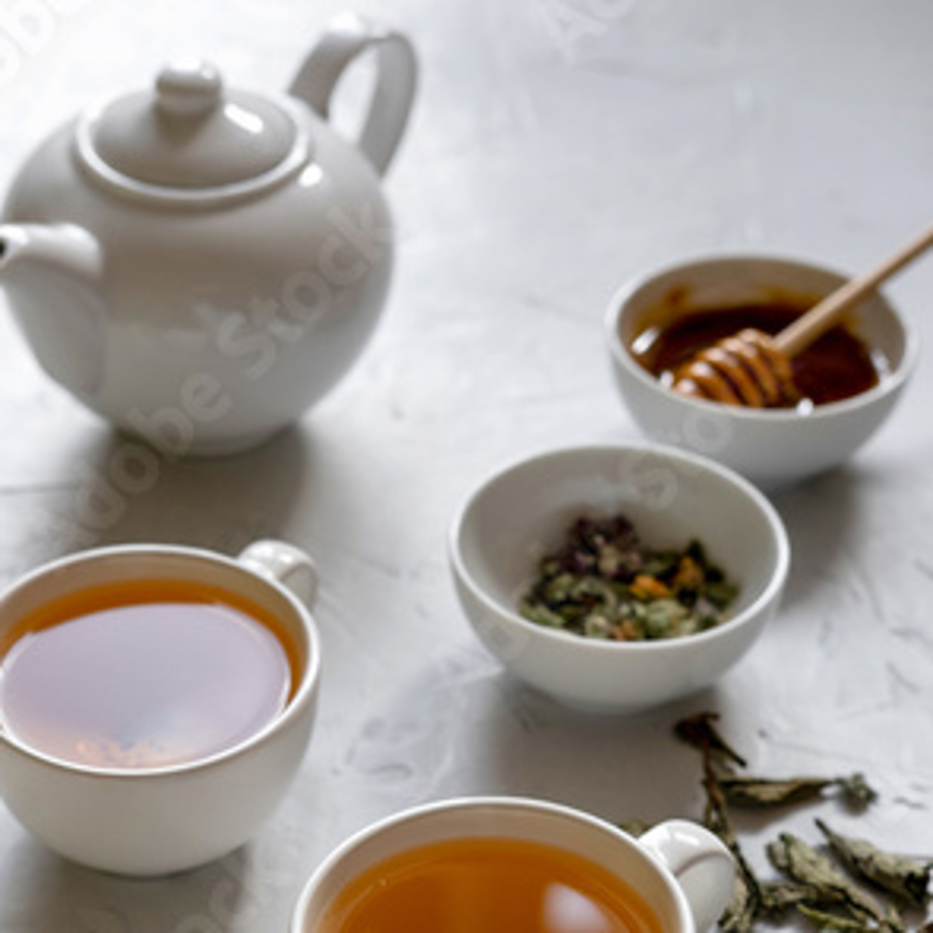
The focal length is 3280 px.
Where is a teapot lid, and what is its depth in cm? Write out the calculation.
Pixel: (191, 140)
Edges: (77, 140), (305, 140)
Size in pixels = 305 - 77 = 228 px
Physical size ≈ 7.7 cm
Depth = focal length * physical size / size in pixels = 3280 * 7.7 / 228 = 110.8 cm
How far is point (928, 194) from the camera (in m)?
1.348
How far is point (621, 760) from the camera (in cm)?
104.9
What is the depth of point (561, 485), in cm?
110.7
